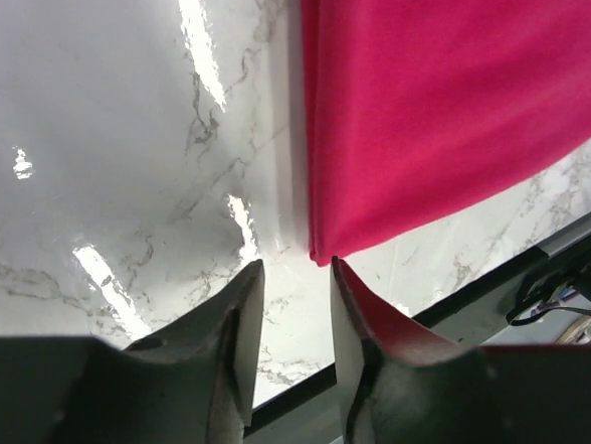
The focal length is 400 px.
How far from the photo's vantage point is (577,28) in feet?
0.520

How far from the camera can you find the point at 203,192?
0.416 feet

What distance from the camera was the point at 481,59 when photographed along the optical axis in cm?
14.3

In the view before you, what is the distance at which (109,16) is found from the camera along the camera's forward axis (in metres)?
0.085

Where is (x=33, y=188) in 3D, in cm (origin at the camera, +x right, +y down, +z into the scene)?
(-6.7, -0.8, 10.0)

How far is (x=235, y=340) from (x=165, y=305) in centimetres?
7.3

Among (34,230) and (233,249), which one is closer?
(34,230)

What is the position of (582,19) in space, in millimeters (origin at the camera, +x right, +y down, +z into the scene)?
(116, -82, 157)

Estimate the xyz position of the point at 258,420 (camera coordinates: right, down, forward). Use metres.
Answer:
(-0.025, 0.138, 0.273)

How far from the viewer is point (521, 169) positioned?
0.200m

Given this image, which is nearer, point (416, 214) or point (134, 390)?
point (134, 390)

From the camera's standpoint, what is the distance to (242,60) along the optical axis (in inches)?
4.18

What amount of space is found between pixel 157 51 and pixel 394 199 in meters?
0.108

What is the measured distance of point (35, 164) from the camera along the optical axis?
0.318ft

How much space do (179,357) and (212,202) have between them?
75 mm

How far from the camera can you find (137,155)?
108 mm

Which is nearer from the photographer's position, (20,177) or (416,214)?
(20,177)

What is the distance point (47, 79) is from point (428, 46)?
0.109m

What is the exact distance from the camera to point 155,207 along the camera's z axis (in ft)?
0.399

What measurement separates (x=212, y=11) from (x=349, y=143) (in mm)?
59

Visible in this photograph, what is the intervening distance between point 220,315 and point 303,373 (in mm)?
179

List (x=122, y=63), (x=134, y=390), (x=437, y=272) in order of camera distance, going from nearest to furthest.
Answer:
(x=134, y=390) < (x=122, y=63) < (x=437, y=272)

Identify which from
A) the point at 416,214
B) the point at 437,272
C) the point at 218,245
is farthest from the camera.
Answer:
the point at 437,272
